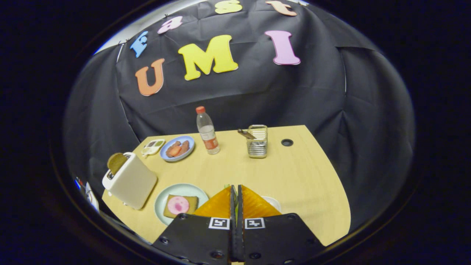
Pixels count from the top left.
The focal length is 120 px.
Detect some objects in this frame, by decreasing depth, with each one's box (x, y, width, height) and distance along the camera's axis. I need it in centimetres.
- cooked meat piece: [168, 146, 13, 11], 54.1 cm
- yellow letter m: [178, 35, 60, 46], 53.4 cm
- metal wire basket: [247, 125, 21, 33], 45.6 cm
- clear plastic bottle: [196, 106, 24, 49], 45.1 cm
- light green plate: [154, 183, 55, 43], 33.4 cm
- bread slice: [163, 194, 35, 24], 28.0 cm
- white bowl: [262, 196, 19, 17], 26.2 cm
- pink ham slice: [167, 196, 23, 19], 24.9 cm

